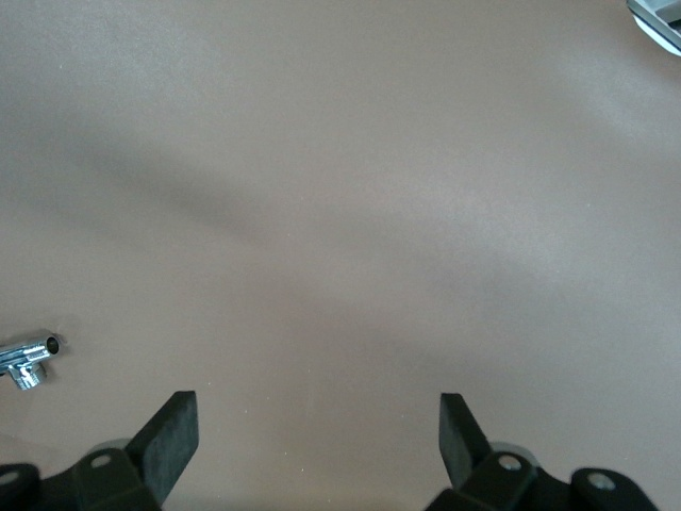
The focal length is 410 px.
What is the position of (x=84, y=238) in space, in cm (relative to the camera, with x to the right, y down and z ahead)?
(-20.1, -1.6, 31.8)

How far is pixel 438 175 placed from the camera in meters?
0.335

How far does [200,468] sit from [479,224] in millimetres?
340

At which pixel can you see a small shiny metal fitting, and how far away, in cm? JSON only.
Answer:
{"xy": [27, 360], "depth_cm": 32.0}

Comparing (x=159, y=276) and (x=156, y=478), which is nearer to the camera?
(x=156, y=478)

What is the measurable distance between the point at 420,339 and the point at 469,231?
106 millimetres

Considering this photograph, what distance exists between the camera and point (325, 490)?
0.409m

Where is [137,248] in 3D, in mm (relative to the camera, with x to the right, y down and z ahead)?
(-163, -9, 324)

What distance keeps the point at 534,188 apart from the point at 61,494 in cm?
35.8

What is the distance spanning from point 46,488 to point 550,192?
0.370m

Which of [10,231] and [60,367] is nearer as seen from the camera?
[10,231]

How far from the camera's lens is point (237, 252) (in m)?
0.334

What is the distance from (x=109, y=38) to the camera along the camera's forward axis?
283 mm

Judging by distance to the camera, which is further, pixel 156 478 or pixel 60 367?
pixel 60 367

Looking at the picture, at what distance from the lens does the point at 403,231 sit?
1.131 ft

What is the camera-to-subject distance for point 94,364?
346 mm

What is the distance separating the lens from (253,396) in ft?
1.219

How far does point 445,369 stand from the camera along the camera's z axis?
0.386m
